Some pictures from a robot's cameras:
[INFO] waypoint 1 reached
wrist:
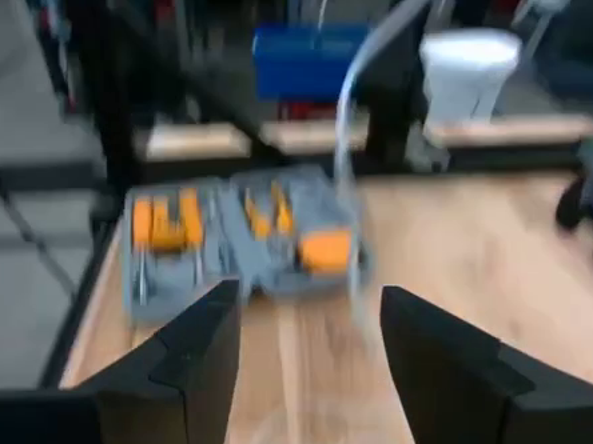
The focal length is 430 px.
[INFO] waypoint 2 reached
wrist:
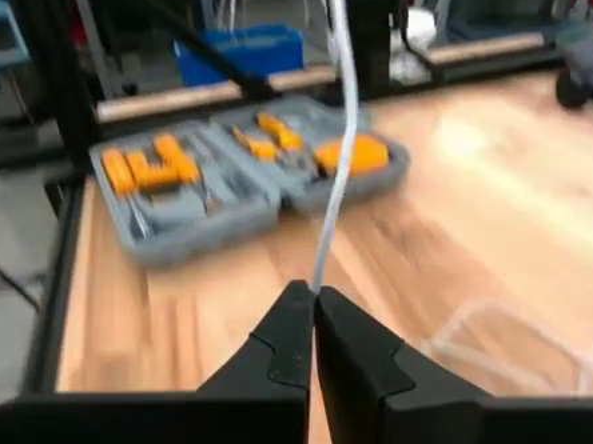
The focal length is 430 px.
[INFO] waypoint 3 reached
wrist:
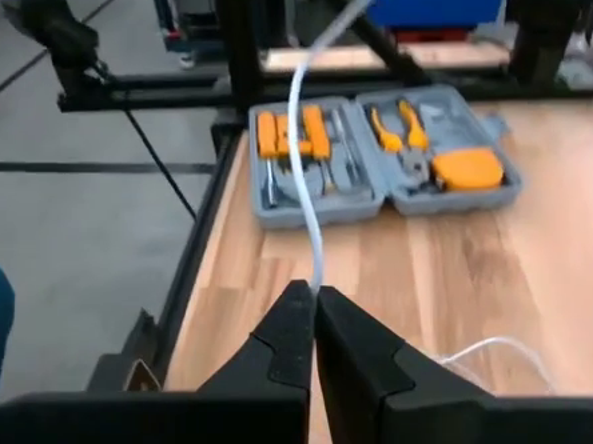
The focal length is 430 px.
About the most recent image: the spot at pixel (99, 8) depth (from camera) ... 3.25 m
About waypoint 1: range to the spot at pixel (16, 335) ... 1.26 m
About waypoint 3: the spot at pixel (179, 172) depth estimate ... 1.71 m
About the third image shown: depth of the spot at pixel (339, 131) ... 0.49 m
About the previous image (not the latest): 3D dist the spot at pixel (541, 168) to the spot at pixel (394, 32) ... 0.24 m
